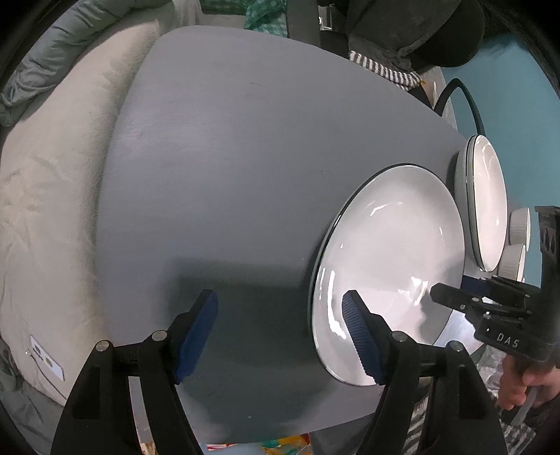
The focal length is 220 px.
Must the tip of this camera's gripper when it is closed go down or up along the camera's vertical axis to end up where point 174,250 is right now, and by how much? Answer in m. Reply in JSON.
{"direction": "up", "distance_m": 0.027}

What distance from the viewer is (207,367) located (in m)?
0.116

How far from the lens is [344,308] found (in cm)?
10.6

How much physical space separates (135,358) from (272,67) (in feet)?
0.591

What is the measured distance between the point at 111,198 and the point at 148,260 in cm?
4.3

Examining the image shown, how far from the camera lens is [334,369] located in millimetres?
106

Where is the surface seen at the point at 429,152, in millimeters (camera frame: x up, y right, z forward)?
(81, 149, 157)

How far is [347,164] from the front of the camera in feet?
0.434

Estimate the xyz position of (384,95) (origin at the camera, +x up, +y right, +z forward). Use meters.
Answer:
(0.122, 0.094, 0.139)

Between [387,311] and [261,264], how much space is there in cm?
10.8

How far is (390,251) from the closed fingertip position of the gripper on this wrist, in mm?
85

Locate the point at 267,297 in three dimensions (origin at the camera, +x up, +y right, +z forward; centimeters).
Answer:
(-3.7, -0.6, 12.4)

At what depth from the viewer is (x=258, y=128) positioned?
115mm

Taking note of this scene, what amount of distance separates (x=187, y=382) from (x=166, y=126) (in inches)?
6.54

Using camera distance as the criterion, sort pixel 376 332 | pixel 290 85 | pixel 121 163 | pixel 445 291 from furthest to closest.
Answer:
1. pixel 445 291
2. pixel 290 85
3. pixel 121 163
4. pixel 376 332

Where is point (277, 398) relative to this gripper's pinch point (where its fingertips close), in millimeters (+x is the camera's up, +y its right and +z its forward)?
(-93, 1, 1)

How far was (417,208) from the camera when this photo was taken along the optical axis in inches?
5.46

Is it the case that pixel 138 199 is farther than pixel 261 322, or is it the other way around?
pixel 261 322

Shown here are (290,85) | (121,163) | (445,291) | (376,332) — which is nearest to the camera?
(376,332)

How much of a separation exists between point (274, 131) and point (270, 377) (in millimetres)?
164

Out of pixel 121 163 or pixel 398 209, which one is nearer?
pixel 121 163

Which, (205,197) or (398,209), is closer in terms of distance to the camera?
(205,197)

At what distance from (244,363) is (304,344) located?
0.141ft

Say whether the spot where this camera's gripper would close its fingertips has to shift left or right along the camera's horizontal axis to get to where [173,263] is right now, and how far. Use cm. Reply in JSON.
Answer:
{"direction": "left", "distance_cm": 5.7}

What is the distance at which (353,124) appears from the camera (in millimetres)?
132

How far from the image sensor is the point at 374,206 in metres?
0.127

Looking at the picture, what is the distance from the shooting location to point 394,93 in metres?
0.143
